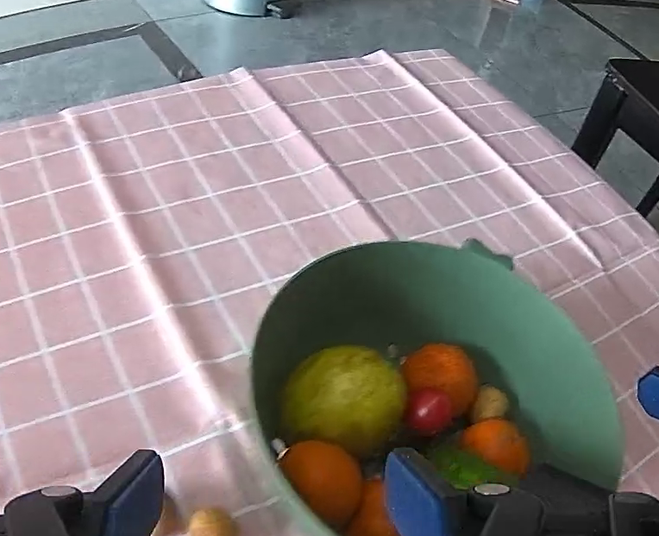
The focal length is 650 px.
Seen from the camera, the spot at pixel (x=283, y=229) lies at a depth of 47.1 cm.
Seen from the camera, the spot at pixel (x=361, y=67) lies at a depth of 66.3 cm.
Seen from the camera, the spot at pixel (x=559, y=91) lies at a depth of 169.8 cm.
